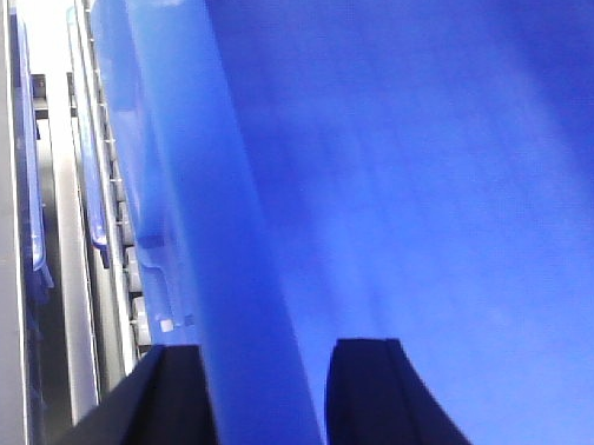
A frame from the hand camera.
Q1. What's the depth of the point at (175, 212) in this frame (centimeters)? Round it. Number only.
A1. 12

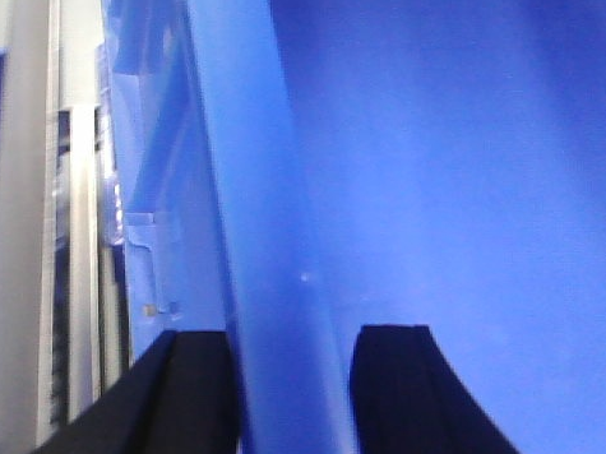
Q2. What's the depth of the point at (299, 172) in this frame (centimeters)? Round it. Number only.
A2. 12

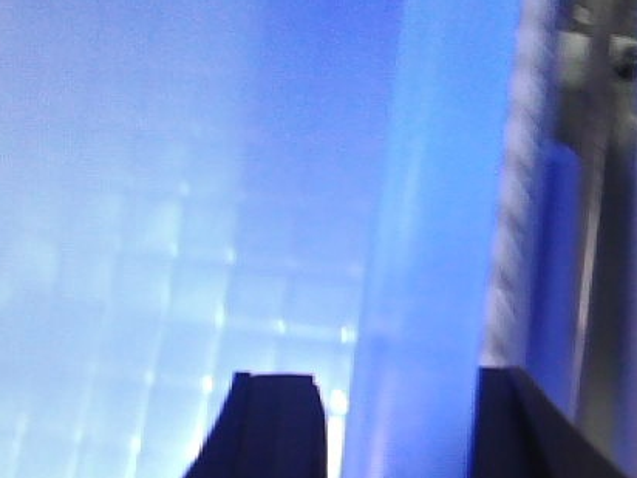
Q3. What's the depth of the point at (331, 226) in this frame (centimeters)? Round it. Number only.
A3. 26

